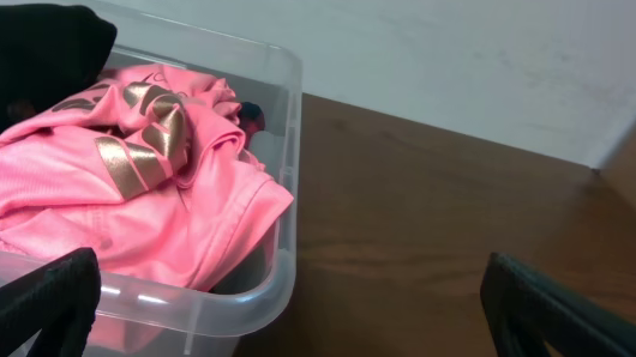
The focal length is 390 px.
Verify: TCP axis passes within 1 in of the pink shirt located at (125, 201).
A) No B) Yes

A)

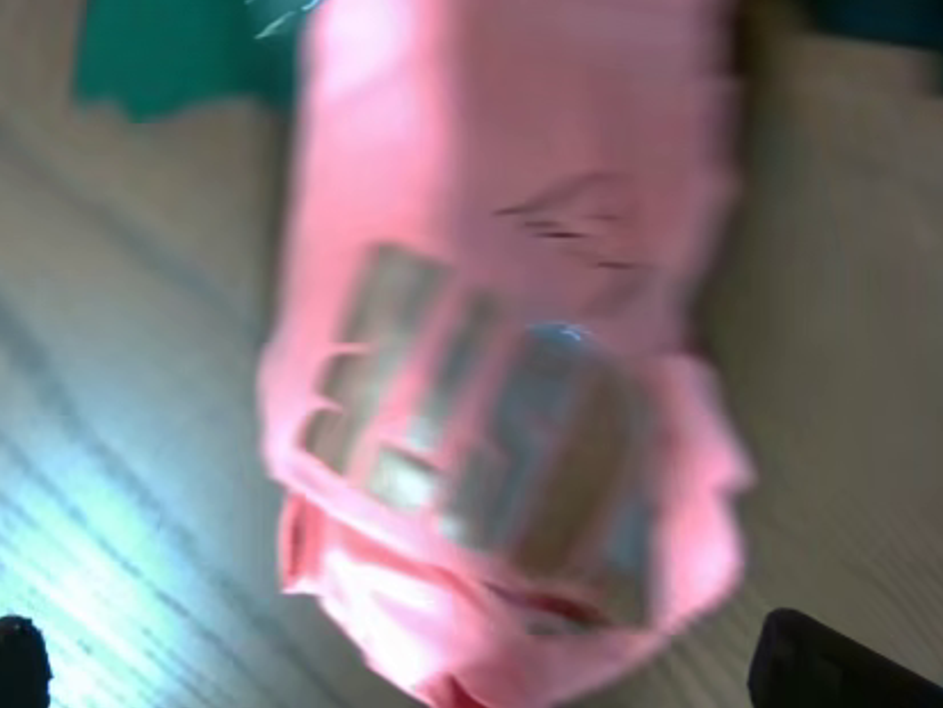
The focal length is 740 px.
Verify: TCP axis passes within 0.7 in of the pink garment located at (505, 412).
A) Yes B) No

B)

